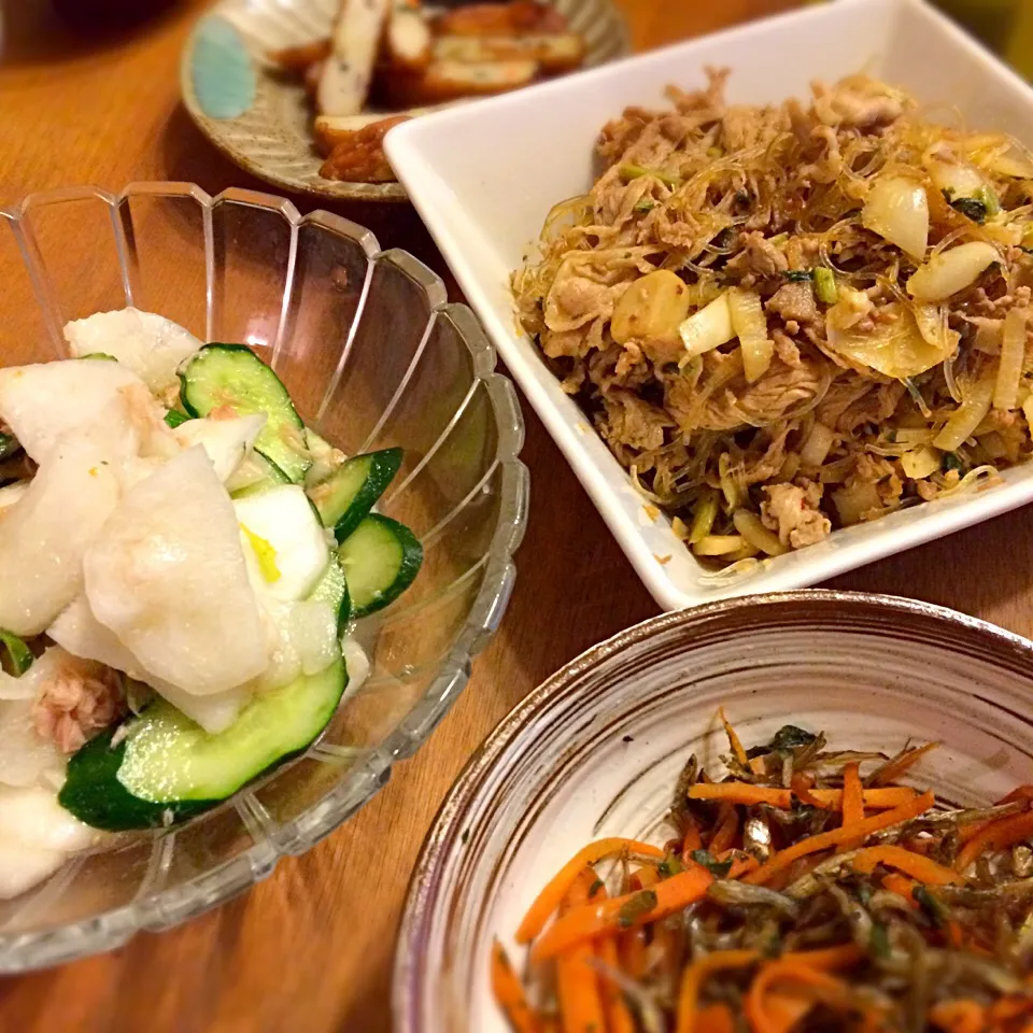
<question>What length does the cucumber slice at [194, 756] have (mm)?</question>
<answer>60 mm</answer>
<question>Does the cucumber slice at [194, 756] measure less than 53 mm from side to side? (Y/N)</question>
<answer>Y</answer>
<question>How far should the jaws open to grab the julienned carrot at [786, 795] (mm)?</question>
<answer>4 mm</answer>
